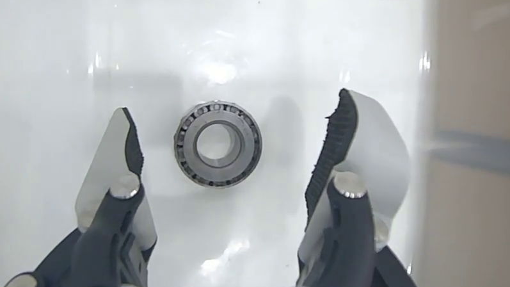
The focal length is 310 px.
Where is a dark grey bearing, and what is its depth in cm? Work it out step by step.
Pixel: (231, 164)
Edges: (174, 144), (261, 144)
Span in the image = 261 − 174 = 87 px
Real span ≈ 3.8 cm
Distance from the camera = focal length × real span ÷ span in the image = 310 × 3.8 ÷ 87 = 13.5 cm
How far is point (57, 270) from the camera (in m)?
0.07
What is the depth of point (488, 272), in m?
0.12
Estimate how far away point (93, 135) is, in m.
0.14
